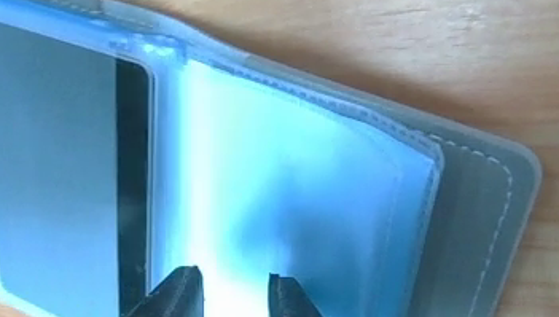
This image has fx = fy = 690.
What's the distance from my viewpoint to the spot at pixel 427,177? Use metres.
0.120 metres

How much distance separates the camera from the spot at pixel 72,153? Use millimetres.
168 millimetres

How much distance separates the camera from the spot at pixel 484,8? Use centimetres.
11.3 centimetres

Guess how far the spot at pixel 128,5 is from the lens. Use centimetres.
15.5 centimetres

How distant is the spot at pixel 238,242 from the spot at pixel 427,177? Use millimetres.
49 millimetres

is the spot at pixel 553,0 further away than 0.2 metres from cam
No

